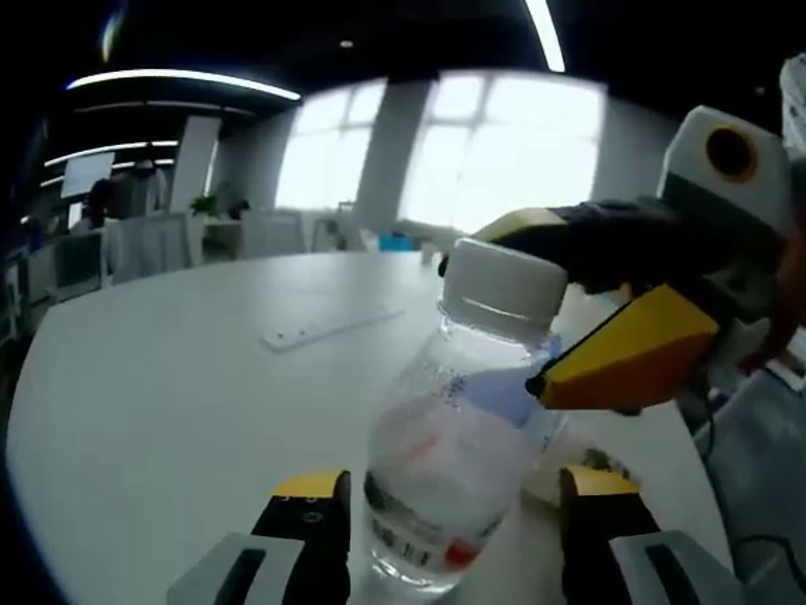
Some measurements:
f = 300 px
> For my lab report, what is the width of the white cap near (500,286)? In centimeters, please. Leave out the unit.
2.2
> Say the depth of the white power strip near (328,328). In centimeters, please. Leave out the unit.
43.3
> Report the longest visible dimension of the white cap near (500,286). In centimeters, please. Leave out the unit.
3.2
